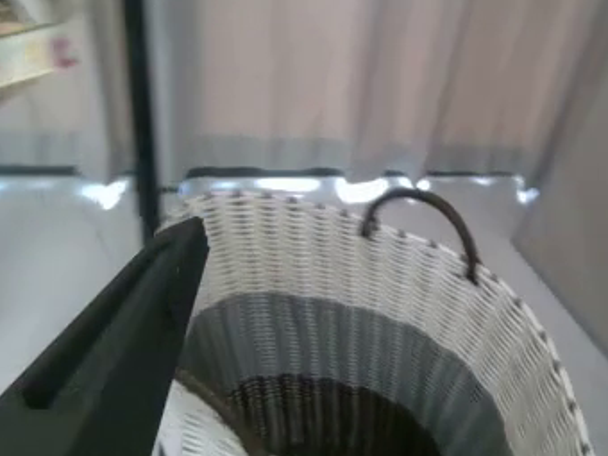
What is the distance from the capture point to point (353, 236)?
2.265ft

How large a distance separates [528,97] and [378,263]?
1.099m

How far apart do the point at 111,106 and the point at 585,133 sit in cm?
106.8

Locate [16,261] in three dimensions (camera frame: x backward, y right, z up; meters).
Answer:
(-1.245, -0.573, -0.070)

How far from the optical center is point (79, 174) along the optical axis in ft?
4.958

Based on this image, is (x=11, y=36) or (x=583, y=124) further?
(x=583, y=124)

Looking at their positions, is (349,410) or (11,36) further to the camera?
(349,410)

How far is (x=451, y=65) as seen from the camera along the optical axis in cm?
142.4

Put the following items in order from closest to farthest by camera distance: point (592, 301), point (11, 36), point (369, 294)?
point (11, 36) < point (369, 294) < point (592, 301)

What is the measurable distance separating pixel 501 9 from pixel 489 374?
1.050 metres

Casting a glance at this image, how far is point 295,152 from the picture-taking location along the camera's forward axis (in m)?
1.568

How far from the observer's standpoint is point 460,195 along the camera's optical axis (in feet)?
5.280

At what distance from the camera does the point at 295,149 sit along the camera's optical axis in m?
1.560

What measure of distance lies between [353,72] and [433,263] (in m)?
0.902

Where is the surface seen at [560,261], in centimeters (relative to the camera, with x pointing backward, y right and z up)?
(-130.3, 60.9, -8.0)

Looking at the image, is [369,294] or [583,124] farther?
[583,124]

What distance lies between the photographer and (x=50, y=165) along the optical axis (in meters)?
1.507

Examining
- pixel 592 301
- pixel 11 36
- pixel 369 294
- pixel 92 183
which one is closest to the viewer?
pixel 11 36

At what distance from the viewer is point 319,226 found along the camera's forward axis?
70.7 centimetres

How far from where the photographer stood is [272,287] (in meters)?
0.781

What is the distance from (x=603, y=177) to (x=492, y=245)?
13.68 inches

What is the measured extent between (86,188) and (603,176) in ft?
3.936

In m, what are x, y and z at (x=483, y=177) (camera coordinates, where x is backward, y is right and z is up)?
(-1.702, 0.547, 0.152)
